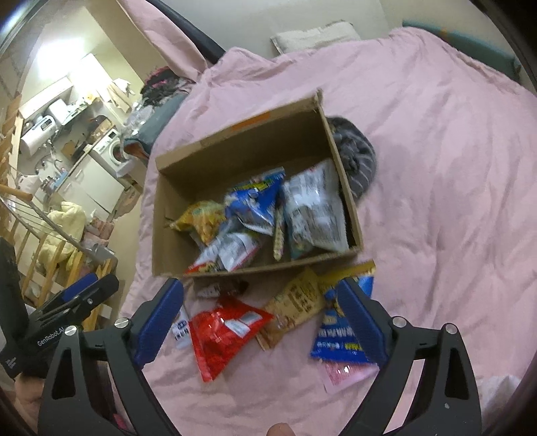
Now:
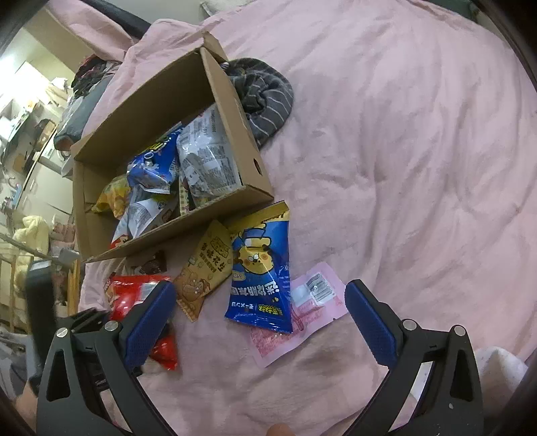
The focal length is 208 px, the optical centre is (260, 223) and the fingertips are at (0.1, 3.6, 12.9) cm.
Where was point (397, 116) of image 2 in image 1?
[459, 195]
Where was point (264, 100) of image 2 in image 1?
[356, 164]
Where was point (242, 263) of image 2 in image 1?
[336, 309]
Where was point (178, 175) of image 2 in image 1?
[276, 218]
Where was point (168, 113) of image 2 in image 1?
[266, 154]
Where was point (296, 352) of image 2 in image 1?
[365, 382]
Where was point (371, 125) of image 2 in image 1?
[439, 201]
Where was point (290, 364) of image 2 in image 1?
[357, 390]
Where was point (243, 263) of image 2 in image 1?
[337, 309]
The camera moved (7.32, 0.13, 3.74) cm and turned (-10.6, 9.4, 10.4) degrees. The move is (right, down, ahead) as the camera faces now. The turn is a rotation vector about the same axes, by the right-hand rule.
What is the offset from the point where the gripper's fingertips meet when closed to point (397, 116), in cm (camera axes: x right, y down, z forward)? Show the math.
Match in image 1: (459, 195)
Lens distortion: too large to triangulate
Depth by eye ≈ 18.7 cm
Right of the camera ≈ 16.8 cm
Down from the camera ≈ -13.1 cm
Offset = (right, down, depth) - fingertips = (16.8, -13.1, 18.7) - (0.1, 3.6, 12.9) = (16.7, -16.7, 5.8) cm
Would closing now pinch that exact spot? no
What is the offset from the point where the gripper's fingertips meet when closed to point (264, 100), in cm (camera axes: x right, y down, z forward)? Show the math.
Match in image 1: (356, 164)
Lens distortion: too large to triangulate
Depth by eye ≈ 24.9 cm
Right of the camera ≈ 0.6 cm
Down from the camera ≈ -16.8 cm
Offset = (right, down, depth) - fingertips = (0.6, -16.8, 24.9) - (0.1, 3.6, 12.9) = (0.5, -20.4, 12.0) cm
Would closing now pinch that exact spot? no
